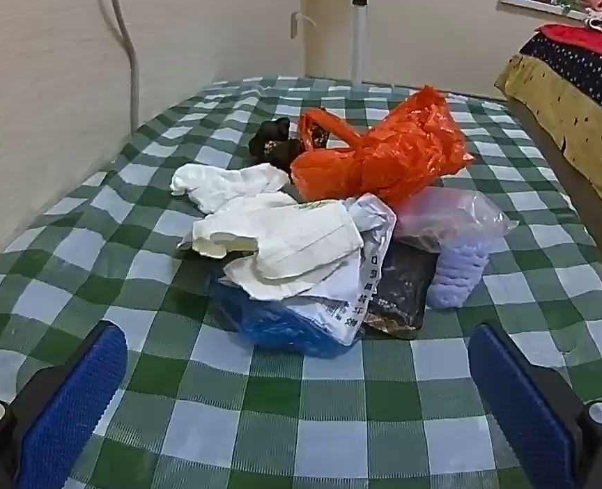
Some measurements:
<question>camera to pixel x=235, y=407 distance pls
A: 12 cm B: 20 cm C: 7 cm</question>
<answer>B</answer>
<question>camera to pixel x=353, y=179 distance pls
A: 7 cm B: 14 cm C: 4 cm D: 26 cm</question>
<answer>D</answer>
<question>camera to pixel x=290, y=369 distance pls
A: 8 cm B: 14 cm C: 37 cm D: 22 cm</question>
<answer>D</answer>
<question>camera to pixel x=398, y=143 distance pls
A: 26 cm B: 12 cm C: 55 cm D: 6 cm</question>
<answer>A</answer>
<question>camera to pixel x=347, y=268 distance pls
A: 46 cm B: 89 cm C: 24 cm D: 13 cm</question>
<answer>C</answer>
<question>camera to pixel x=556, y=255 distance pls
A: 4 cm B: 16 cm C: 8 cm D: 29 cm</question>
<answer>D</answer>
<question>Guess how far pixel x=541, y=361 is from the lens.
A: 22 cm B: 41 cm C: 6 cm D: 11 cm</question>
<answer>A</answer>
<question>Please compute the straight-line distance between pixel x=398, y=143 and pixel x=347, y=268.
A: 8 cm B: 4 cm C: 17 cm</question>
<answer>A</answer>
